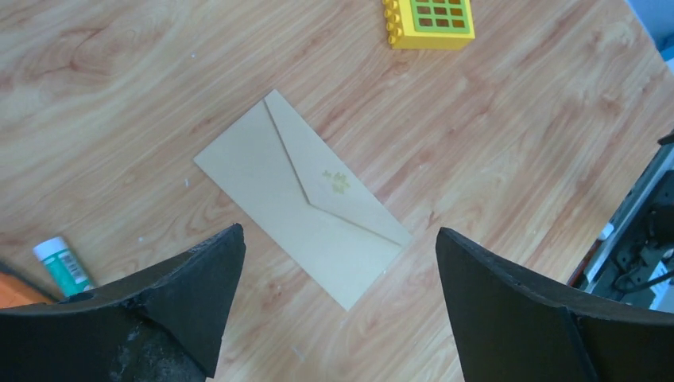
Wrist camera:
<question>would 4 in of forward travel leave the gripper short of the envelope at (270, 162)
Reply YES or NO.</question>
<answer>YES</answer>
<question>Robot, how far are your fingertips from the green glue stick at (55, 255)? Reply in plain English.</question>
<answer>The green glue stick at (55, 255) is located 264 mm from the end effector's fingertips.</answer>
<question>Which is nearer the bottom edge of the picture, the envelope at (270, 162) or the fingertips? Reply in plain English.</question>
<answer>The fingertips are nearer the bottom of the picture than the envelope at (270, 162).</answer>
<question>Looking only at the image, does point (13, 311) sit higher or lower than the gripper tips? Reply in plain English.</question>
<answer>Point (13, 311) is lower in the image.</answer>
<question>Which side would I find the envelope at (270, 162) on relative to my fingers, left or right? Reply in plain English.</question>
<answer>The lateral correction needed for the envelope at (270, 162) is to the left.</answer>
